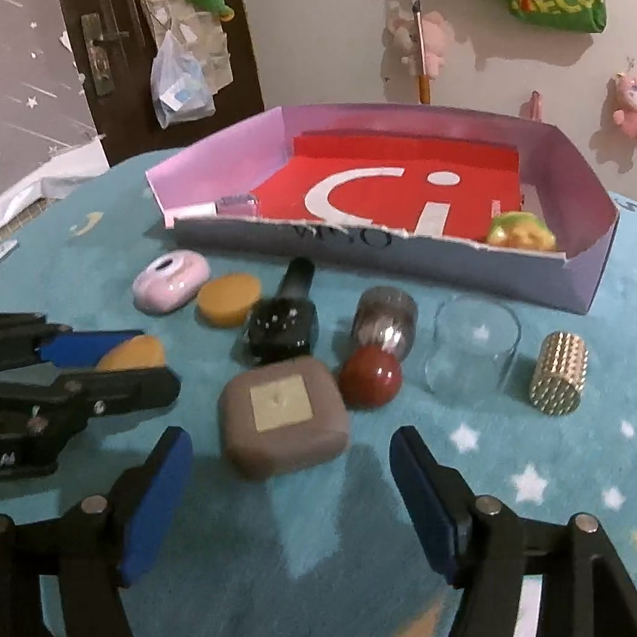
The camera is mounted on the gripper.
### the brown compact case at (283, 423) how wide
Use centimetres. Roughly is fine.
5 cm

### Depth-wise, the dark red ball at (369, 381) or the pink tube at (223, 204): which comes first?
the dark red ball

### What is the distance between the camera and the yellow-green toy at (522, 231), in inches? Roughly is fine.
7 in

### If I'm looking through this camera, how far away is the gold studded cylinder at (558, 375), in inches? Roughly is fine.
5 in

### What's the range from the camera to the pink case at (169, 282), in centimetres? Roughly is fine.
21 cm

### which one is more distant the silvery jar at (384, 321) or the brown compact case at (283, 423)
the silvery jar

